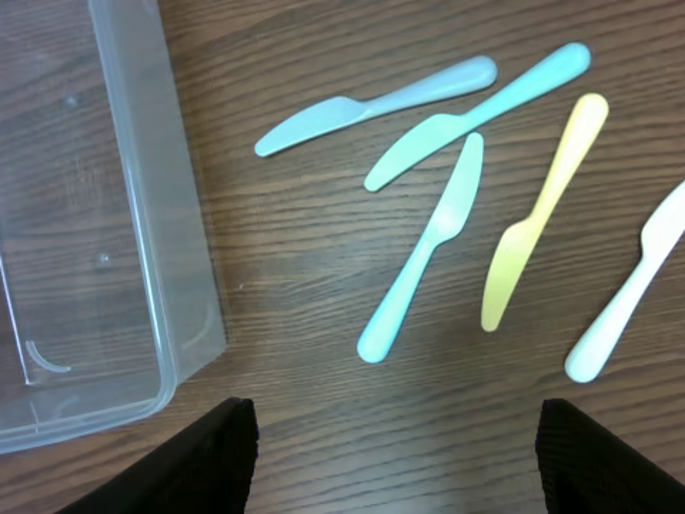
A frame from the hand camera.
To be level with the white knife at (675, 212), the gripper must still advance 22.0 centimeters.
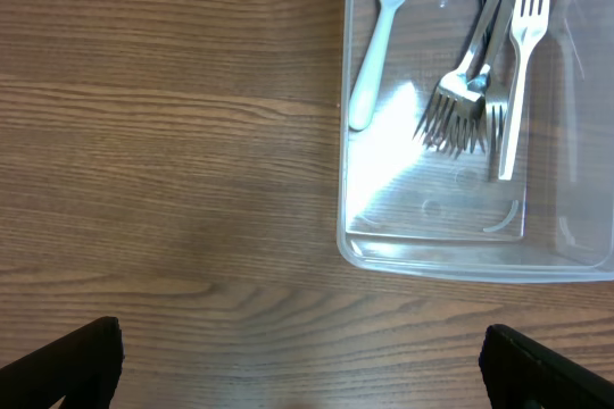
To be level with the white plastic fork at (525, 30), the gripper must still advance 26.9 centimeters.
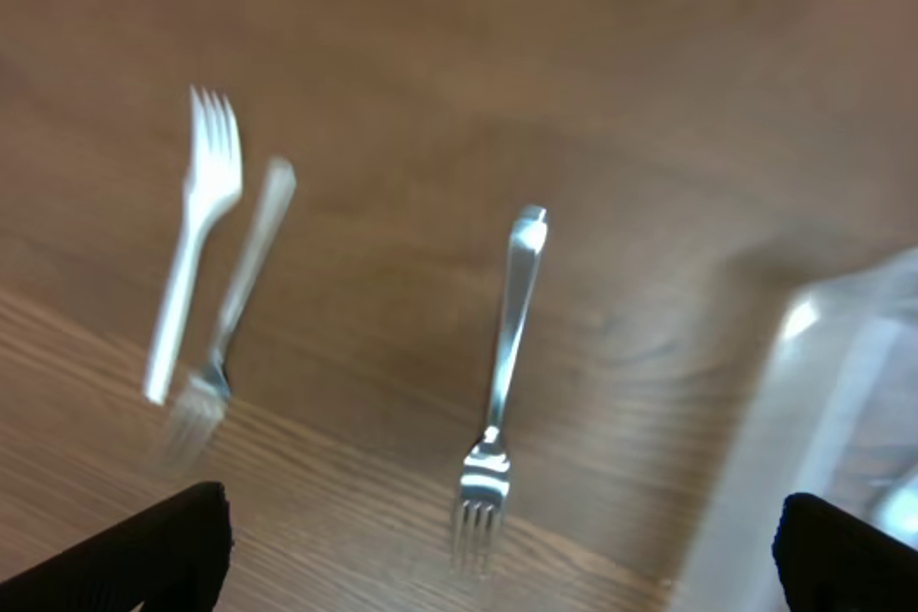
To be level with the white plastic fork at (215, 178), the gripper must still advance 24.2 centimeters.
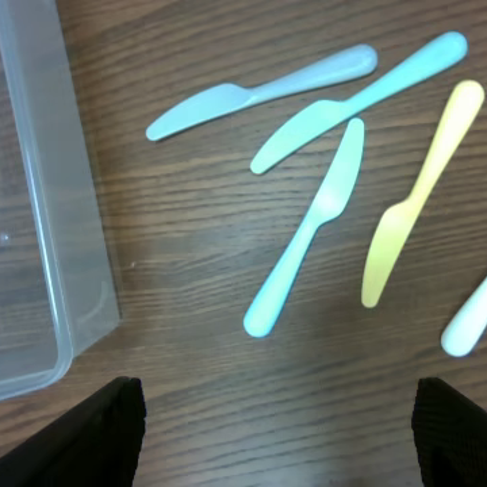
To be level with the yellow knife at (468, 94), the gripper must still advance 24.9 centimeters.
